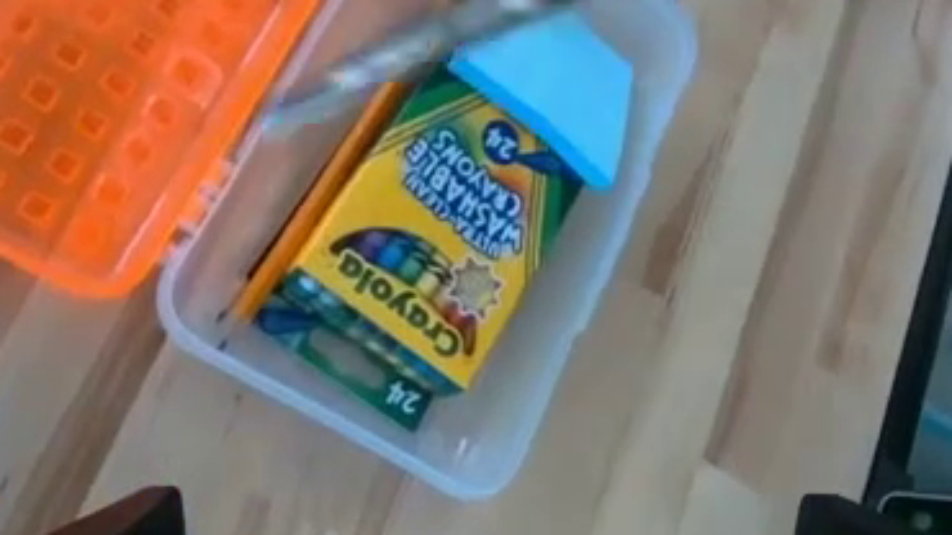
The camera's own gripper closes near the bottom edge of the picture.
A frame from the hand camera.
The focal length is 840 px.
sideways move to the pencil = 1.1 inches left.
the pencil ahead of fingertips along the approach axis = 8.9 inches.
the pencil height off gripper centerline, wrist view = 1.9 inches up.
